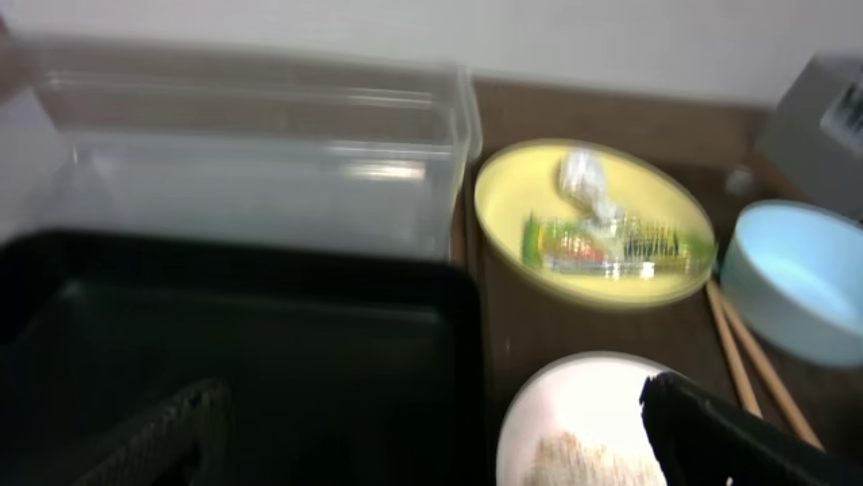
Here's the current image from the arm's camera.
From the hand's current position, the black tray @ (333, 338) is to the left.
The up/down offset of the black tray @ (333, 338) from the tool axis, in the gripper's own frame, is 9.3 centimeters down.
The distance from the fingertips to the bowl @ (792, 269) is 36.6 centimeters.
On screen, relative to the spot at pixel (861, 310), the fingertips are lower.
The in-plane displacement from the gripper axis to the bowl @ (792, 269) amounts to 27.6 centimeters right and 9.3 centimeters down.
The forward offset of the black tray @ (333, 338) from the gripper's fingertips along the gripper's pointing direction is 13.9 centimeters.
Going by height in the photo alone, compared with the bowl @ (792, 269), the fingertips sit lower.
